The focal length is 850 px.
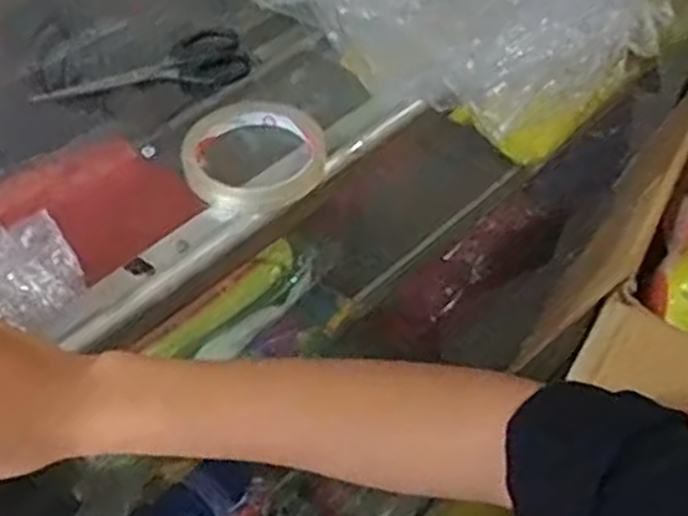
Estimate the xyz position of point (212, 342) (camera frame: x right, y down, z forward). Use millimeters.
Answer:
(-97, 63, 624)

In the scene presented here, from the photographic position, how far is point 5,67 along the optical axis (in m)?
2.362

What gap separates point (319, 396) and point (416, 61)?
28.2 centimetres

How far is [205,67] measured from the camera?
635mm

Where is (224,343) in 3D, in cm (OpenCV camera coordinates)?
(-9.0, 6.4, 63.1)

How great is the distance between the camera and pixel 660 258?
3.191 feet

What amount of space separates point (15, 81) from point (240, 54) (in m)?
1.963

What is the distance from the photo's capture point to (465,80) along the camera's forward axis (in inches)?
23.32

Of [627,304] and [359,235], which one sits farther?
[359,235]

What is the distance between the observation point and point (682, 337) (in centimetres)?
66.2

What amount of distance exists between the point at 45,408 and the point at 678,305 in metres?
0.689

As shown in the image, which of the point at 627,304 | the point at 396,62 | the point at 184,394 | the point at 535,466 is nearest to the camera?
the point at 535,466

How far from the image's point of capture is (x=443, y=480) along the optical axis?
40.4 centimetres

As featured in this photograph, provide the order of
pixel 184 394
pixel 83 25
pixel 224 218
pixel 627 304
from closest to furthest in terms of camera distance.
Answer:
pixel 184 394 → pixel 224 218 → pixel 627 304 → pixel 83 25

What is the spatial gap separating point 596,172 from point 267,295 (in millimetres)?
602

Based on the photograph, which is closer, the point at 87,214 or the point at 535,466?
the point at 535,466

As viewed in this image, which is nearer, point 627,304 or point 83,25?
point 627,304

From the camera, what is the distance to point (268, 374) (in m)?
0.413

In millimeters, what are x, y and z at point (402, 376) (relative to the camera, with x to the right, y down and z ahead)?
(29, 58, 412)

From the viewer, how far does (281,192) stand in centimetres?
53.7

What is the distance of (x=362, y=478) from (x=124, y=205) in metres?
0.423

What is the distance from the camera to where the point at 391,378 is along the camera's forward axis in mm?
412
